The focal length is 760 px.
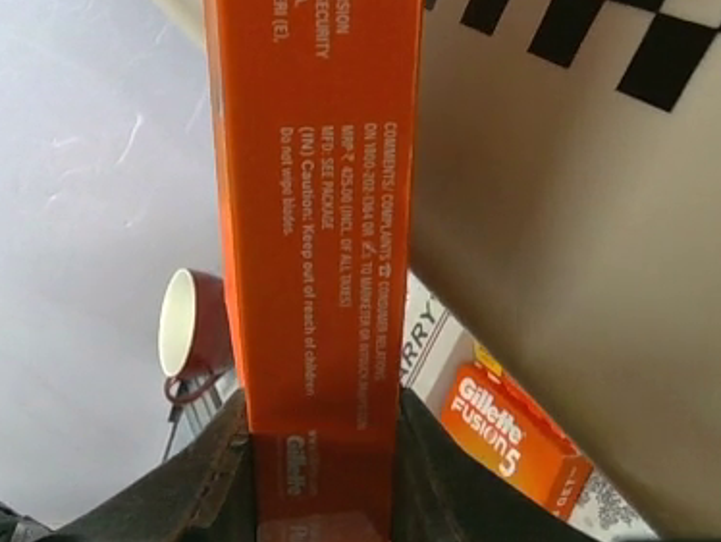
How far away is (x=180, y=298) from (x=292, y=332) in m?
0.712

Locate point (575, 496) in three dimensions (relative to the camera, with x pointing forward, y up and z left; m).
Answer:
(0.395, -0.118, -0.113)

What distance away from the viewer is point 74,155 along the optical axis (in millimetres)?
772

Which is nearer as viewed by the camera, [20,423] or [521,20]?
[521,20]

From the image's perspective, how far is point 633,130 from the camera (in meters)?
0.112

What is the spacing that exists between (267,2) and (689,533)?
0.082 metres

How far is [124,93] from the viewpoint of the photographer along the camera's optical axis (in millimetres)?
764

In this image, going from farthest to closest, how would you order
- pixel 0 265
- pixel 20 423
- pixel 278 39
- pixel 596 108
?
1. pixel 20 423
2. pixel 0 265
3. pixel 596 108
4. pixel 278 39

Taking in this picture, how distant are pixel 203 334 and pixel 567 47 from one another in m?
0.646

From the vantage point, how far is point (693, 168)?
102 millimetres

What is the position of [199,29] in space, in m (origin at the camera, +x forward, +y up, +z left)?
(0.309, 0.098, 0.066)

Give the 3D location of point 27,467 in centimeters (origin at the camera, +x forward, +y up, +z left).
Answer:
(92.0, -24.6, 41.7)

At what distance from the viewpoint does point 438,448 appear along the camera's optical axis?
10.7cm

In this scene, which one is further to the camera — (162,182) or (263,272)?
(162,182)

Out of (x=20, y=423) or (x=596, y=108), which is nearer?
(x=596, y=108)

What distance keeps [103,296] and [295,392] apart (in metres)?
0.793

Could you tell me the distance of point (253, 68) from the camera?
0.091 meters

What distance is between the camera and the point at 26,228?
78.5 cm

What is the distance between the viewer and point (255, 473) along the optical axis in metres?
0.118

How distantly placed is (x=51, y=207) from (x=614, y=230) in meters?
0.768

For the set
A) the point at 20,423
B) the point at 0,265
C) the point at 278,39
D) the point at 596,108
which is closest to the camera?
the point at 278,39

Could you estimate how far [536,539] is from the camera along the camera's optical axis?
75 mm
